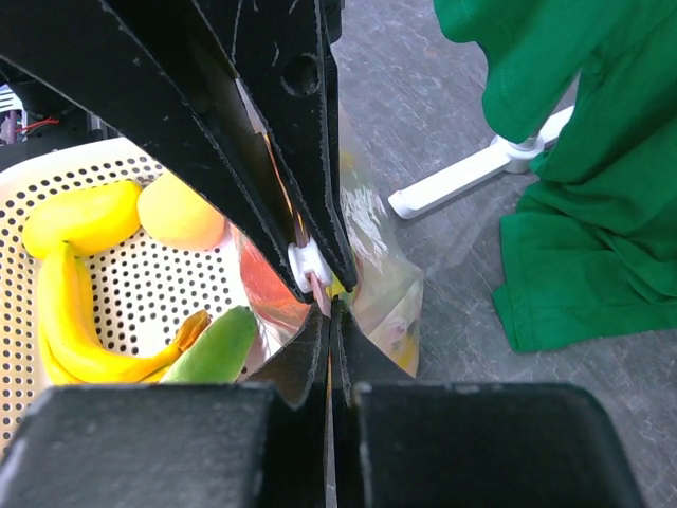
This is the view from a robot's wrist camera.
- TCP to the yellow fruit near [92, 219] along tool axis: 20.4 centimeters
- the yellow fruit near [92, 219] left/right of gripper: left
